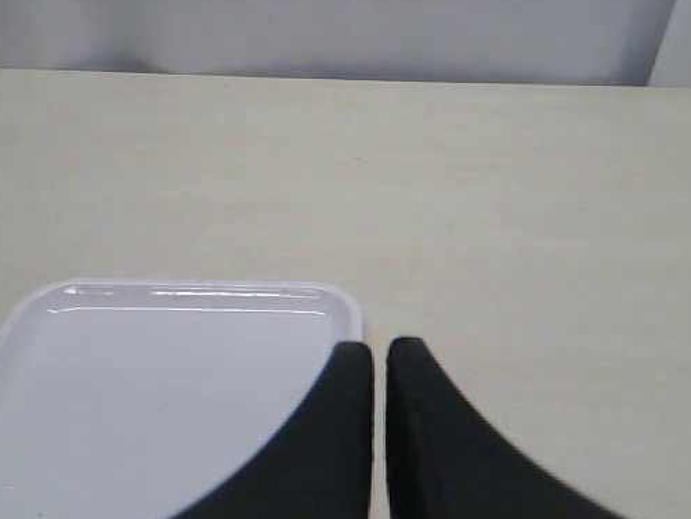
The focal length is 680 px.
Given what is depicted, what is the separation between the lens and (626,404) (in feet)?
1.18

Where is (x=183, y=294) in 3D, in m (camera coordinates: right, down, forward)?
(-0.099, 0.021, 0.418)

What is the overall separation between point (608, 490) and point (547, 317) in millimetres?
116

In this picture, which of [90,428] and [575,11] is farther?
[575,11]

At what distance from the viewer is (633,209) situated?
0.51 m

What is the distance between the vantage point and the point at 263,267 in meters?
0.45

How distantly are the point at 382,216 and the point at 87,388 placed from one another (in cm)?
22.9

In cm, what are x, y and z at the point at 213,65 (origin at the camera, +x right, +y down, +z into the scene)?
(-14.0, -20.5, 71.8)

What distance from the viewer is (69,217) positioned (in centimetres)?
49.2

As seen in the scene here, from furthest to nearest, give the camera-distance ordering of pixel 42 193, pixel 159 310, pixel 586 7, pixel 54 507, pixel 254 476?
pixel 586 7, pixel 42 193, pixel 159 310, pixel 54 507, pixel 254 476

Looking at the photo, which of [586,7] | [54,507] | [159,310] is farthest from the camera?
[586,7]

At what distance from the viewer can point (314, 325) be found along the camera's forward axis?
410mm

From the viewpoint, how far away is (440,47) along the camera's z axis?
0.68 metres

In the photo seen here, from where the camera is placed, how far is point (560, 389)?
36.8cm

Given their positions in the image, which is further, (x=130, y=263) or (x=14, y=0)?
(x=14, y=0)

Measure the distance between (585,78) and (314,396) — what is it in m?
0.66

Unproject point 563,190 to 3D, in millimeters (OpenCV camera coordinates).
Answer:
(170, -54, 530)

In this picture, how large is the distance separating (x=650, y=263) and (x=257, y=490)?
440 mm

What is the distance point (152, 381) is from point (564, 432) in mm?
219

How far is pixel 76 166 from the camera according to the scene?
21.73 inches

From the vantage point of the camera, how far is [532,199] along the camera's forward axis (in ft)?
1.70

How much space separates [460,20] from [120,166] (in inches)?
13.85

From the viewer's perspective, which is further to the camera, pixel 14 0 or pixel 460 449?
pixel 14 0
